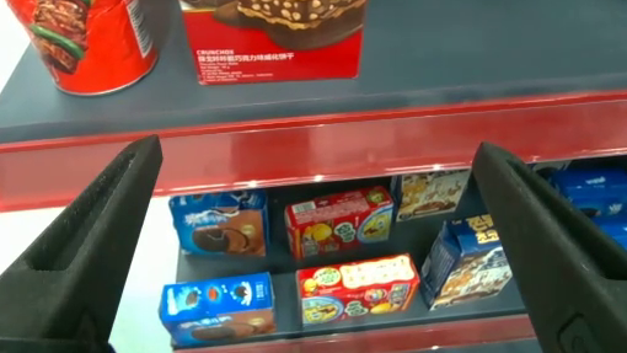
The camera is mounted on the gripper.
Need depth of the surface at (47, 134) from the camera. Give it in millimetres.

~216 mm

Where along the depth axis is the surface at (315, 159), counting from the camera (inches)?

~9.1 in

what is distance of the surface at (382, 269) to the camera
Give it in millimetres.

~499 mm

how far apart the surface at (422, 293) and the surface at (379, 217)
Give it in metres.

~0.116 m

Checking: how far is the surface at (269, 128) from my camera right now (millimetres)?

~218 mm

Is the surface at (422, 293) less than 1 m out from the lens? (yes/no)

yes

